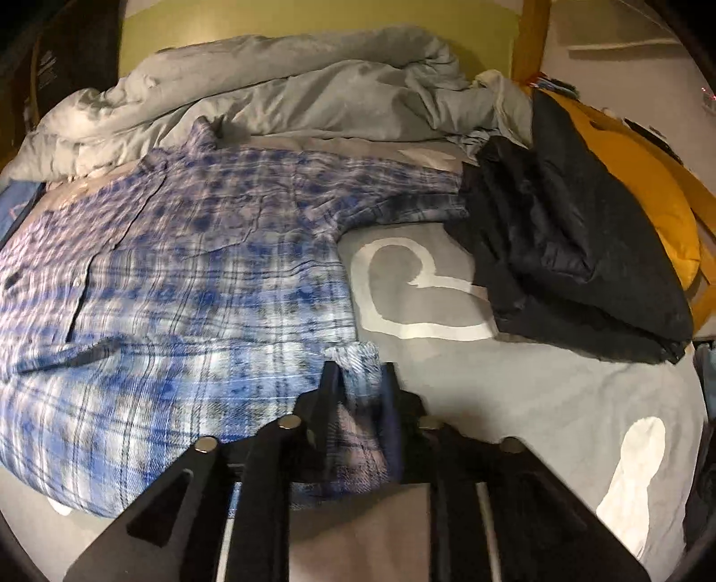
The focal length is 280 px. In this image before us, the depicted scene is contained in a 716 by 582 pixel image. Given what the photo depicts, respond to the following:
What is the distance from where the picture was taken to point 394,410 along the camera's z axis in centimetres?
9.1

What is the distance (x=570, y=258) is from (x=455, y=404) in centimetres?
11.4

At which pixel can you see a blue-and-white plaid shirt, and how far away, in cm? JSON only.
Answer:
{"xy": [170, 278], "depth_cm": 20.7}

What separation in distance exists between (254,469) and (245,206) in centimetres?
30.3

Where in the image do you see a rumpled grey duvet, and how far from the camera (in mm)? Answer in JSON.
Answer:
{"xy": [278, 76], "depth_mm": 429}

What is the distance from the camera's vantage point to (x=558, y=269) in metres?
0.13

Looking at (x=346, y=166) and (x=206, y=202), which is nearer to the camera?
(x=206, y=202)

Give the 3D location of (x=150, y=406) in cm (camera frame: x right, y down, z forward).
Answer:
(-13.0, 6.8, 12.7)

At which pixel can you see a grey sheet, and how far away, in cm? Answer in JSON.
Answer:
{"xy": [528, 390], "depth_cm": 15.6}

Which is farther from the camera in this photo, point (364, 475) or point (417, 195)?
point (417, 195)

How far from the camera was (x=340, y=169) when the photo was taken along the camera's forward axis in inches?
14.68

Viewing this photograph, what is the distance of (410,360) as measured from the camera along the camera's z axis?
175 mm

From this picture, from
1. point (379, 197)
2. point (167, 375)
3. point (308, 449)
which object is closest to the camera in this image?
point (308, 449)

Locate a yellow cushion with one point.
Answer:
(662, 211)

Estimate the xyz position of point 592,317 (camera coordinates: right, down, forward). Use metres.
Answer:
(0.175, 0.014, 0.149)

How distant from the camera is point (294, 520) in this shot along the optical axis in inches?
3.97

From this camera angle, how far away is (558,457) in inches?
4.83

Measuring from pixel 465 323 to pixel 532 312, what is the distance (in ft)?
0.18

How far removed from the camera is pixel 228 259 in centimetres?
22.7

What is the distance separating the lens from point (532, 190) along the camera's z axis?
0.16 m

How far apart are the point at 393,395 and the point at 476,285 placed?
0.16 meters
